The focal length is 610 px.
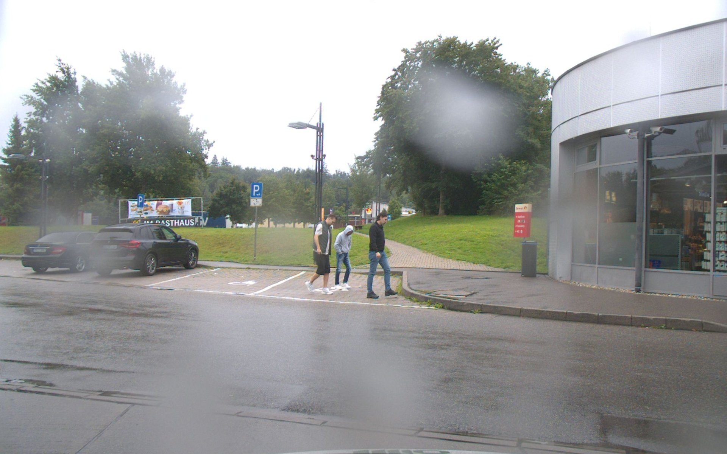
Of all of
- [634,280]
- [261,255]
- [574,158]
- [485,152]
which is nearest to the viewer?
[634,280]

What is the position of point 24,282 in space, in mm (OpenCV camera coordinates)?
(-10179, 1663, 18055)

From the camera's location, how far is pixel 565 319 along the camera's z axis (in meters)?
10.3

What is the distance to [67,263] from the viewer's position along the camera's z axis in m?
21.2

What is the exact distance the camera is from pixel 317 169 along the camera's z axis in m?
23.2

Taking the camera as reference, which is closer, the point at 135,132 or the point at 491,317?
the point at 491,317

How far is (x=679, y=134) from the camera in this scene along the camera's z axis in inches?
587

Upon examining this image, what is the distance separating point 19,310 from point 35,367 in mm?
5242

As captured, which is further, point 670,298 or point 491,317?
point 670,298

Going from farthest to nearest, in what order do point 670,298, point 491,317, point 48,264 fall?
point 48,264
point 670,298
point 491,317

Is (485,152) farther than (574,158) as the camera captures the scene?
Yes

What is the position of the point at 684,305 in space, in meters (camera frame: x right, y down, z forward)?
(5.74, 1.43, 11.13)

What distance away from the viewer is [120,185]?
5986 centimetres

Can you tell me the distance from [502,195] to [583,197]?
80.0 ft

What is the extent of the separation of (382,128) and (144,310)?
113 ft

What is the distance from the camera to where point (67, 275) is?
827 inches

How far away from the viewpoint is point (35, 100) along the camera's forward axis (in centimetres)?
5409

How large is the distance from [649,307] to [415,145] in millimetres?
35364

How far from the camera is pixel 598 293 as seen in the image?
42.6 ft

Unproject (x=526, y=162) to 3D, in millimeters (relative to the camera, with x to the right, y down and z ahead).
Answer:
(10637, -3969, 41461)

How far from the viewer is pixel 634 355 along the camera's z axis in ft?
25.0

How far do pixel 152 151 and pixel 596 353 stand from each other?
5119cm

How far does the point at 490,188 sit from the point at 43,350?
120 feet
